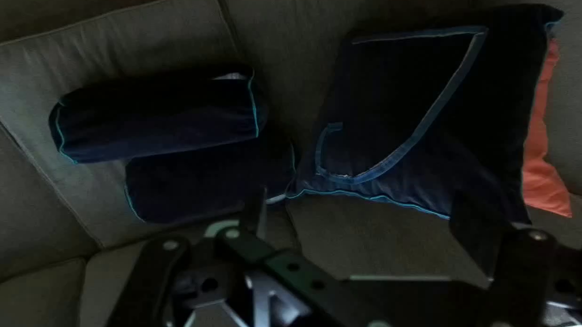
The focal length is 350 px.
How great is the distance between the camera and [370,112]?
0.617 metres

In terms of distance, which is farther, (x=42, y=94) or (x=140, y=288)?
(x=42, y=94)

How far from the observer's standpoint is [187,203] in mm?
787

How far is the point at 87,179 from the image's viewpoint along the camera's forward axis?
34.77 inches

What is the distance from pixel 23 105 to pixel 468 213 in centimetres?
94.3

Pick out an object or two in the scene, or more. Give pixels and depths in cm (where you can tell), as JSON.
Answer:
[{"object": "orange pillow", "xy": [544, 153]}, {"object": "large square navy pillow", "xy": [412, 116], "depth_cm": 56.4}]

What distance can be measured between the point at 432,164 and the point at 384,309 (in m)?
0.492

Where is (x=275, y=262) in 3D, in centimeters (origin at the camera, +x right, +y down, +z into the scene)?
(-0.4, 2.7, 9.3)

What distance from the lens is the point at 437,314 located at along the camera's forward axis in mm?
83

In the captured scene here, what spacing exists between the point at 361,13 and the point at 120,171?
0.705 meters

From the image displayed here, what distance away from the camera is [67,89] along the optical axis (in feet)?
2.553

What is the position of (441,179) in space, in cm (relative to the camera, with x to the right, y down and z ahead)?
(22.8, 2.5, 52.2)

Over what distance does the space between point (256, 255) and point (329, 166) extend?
1.806 feet

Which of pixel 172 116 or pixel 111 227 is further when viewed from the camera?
pixel 111 227

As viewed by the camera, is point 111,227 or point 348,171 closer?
point 348,171

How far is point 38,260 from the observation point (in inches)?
38.53

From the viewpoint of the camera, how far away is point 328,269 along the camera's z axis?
0.762m

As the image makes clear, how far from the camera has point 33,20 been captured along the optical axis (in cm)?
77.5
